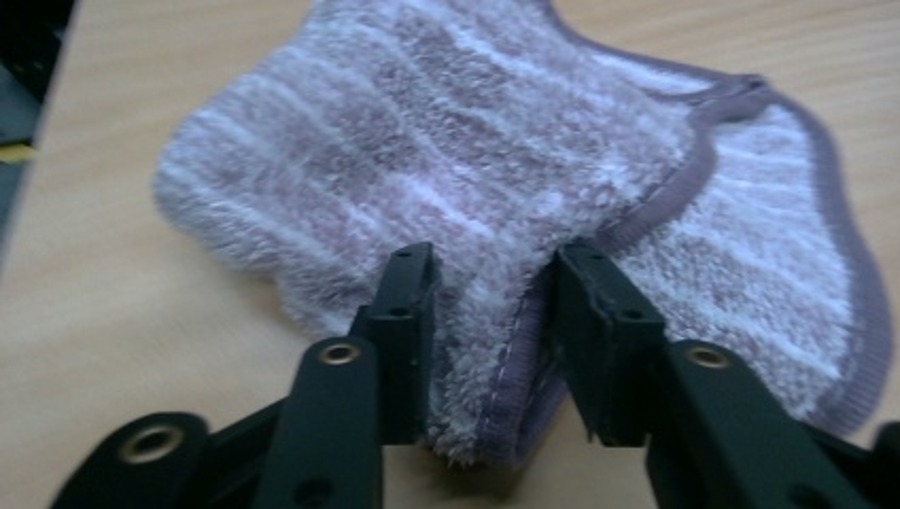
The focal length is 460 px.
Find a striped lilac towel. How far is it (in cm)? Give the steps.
Location: (499, 200)
Edges: (187, 231), (856, 231)
Apparent size = 856 - 187 = 669 px
True size ~ 16.5 cm
Distance from the camera = focal length * true size / apparent size = 460 * 16.5 / 669 = 11.3 cm
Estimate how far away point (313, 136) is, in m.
0.122
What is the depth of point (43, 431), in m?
0.111
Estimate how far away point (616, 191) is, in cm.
11.3
